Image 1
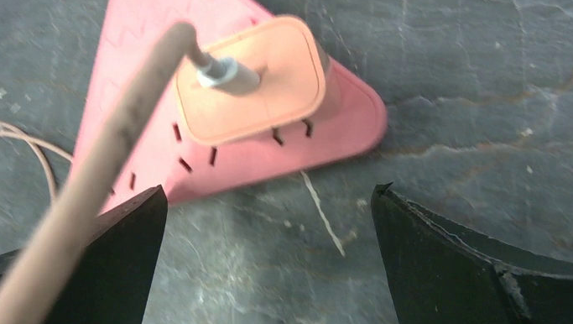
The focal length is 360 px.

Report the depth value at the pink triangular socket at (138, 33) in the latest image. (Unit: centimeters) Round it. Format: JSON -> {"value_cm": 16}
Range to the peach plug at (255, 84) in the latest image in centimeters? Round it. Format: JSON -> {"value_cm": 11}
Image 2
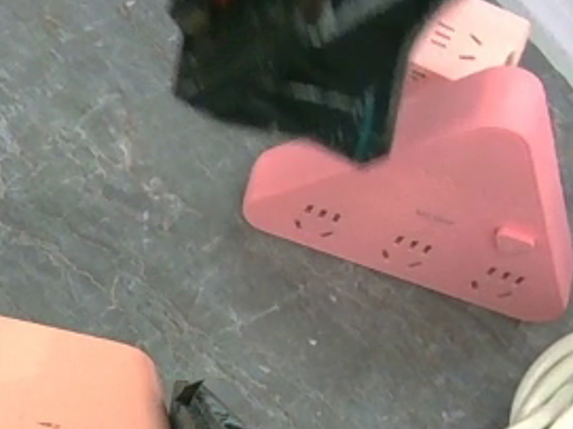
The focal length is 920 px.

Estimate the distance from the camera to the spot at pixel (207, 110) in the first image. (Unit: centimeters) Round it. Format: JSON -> {"value_cm": 11}
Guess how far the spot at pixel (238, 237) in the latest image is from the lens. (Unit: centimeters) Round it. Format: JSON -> {"value_cm": 44}
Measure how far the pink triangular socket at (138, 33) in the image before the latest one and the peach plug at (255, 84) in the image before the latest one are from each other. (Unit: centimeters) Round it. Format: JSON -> {"value_cm": 8}
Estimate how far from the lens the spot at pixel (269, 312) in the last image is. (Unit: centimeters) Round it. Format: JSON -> {"value_cm": 43}
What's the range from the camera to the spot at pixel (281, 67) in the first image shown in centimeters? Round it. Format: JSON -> {"value_cm": 10}
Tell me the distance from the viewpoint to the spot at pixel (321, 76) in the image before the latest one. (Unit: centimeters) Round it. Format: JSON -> {"value_cm": 10}
